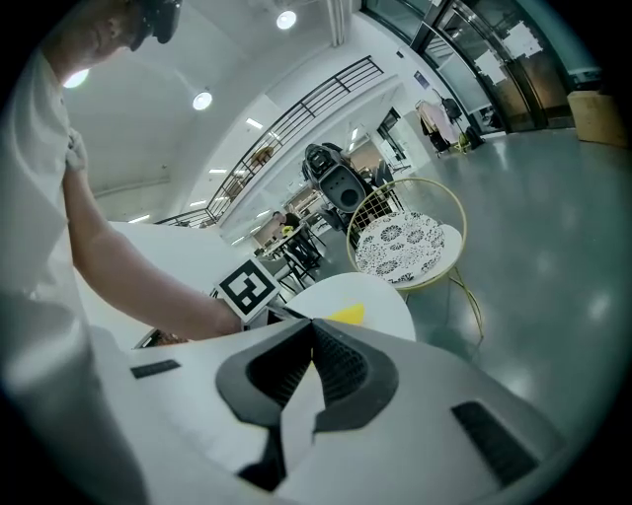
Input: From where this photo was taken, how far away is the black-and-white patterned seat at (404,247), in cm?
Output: 60.9 cm
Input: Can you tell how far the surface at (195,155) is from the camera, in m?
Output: 3.632 m
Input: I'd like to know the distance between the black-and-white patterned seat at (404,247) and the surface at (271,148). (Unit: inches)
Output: 203.7 in
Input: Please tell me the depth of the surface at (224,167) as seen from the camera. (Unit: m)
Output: 4.578 m
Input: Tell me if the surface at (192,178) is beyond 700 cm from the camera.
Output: No
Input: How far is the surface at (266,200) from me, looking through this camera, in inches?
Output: 184.8 in
